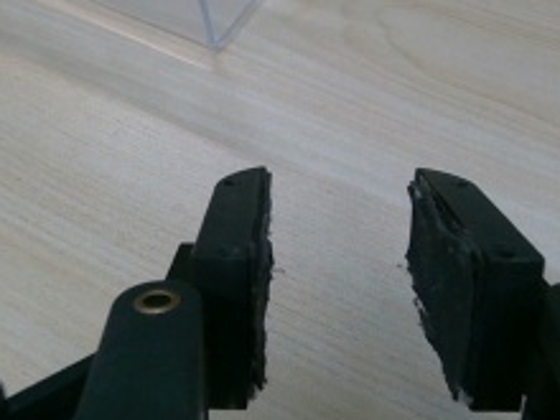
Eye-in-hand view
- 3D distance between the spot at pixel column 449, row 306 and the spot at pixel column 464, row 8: 14.7 cm.
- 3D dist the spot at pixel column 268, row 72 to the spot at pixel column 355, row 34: 3.4 cm.
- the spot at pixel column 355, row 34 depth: 19.1 cm.
